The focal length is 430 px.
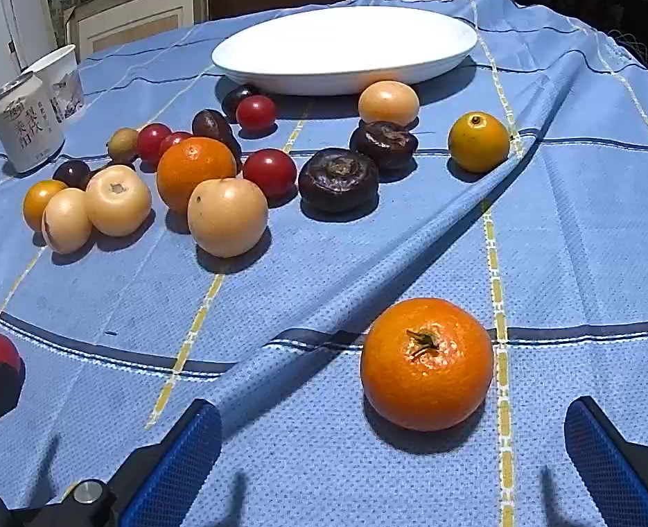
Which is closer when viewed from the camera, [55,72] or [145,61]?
[55,72]

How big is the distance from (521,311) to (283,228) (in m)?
0.128

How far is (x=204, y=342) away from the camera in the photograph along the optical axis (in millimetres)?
182

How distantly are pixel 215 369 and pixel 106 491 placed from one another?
0.337 feet

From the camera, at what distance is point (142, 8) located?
1.222 meters

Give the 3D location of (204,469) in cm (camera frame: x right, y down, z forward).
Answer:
(-3.3, 5.3, 9.9)

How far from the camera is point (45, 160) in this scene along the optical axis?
14.12 inches

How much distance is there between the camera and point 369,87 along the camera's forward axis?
0.302 meters

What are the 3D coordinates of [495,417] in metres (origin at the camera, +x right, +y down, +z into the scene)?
(0.061, 0.056, 0.138)

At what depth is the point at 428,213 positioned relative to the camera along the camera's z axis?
221mm

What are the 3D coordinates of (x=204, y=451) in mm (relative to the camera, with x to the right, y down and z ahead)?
(-32, 48, 100)

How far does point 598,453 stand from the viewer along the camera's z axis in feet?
0.248

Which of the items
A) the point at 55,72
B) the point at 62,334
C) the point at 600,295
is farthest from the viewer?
the point at 55,72

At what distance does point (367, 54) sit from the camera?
1.326 ft

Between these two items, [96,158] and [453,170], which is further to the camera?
[96,158]

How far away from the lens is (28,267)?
9.62 inches

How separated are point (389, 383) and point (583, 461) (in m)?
0.061

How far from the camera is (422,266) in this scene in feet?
0.641

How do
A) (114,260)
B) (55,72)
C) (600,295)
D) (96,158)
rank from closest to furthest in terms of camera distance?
(600,295), (114,260), (96,158), (55,72)

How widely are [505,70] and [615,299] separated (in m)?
0.293

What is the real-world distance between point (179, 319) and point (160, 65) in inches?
18.25

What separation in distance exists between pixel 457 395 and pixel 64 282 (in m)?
0.229

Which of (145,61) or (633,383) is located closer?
(633,383)
